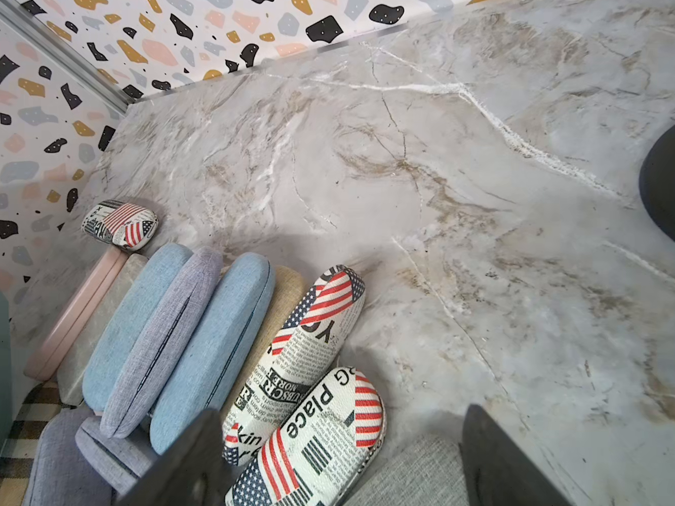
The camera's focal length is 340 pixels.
Horizontally, is the gripper to the left or right of the newsprint case at pixel <314, 433> in the frame?

right

Would the gripper be moving away from the grey case at pixel <404, 497> if it traveled left? (yes/no)

yes

In which vertical direction, as seen in the image, should the gripper move to get farther from the grey case at pixel <404, 497>?

up

